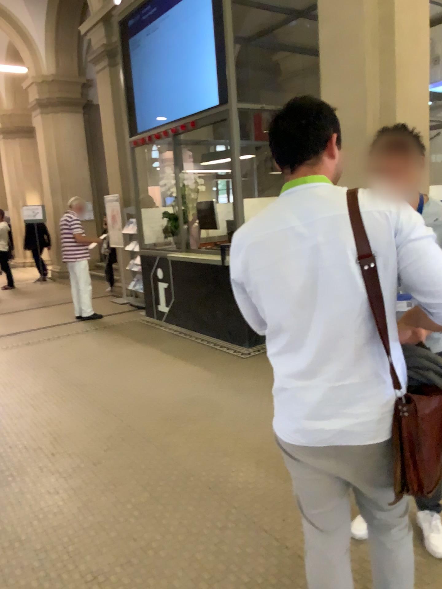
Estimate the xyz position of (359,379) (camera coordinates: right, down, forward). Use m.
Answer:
(0.36, 0.23, 1.29)

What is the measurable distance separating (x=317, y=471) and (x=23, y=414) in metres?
3.08

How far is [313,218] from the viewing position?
124 cm

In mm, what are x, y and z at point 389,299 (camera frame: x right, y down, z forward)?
(420, 16, 1218)

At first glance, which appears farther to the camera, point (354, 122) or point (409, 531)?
point (354, 122)

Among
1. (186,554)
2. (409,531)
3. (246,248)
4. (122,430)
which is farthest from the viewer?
(122,430)

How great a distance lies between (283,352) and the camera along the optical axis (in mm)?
1365

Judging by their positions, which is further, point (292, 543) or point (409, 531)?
point (292, 543)

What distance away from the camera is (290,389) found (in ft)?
4.48

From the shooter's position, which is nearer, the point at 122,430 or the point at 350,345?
the point at 350,345

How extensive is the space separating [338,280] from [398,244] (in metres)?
0.17

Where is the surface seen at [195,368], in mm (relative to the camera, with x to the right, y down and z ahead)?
(-254, 729, 4684)

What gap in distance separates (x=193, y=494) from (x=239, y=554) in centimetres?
53

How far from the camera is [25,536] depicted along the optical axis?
7.81 ft

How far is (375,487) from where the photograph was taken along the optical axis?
4.79 feet

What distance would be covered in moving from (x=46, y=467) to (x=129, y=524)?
894 millimetres

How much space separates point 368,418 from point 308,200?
1.99 feet

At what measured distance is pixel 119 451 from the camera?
10.4 ft

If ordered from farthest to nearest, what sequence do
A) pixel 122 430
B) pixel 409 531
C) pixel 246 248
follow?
pixel 122 430
pixel 409 531
pixel 246 248

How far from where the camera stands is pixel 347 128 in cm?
451

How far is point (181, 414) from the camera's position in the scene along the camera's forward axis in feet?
12.0

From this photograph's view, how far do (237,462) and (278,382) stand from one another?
169 cm

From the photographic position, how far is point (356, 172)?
4.63m
